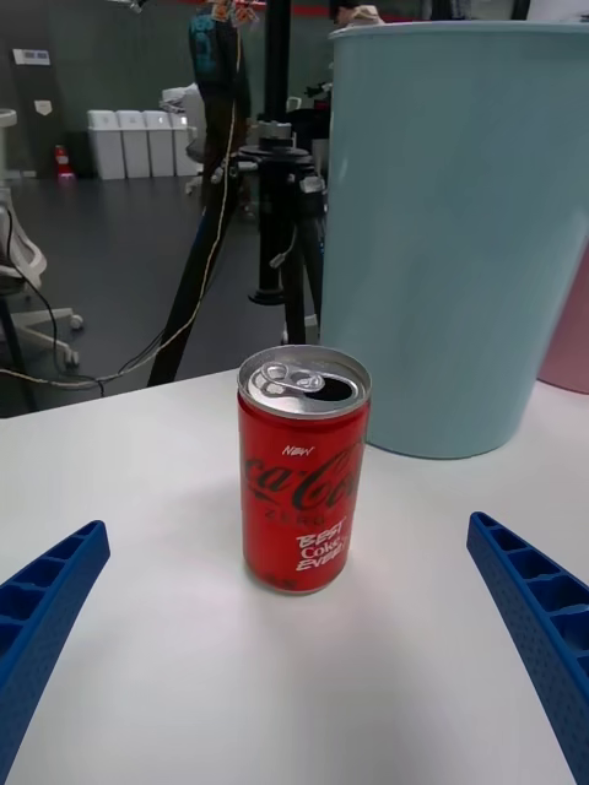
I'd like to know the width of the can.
The can has a width of 4.8 cm.
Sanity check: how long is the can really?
Along its longest axis, the can measures 11.1 cm.
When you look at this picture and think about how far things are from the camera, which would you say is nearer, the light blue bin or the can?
When the light blue bin and the can are compared by distance to the camera, the closer is the can.
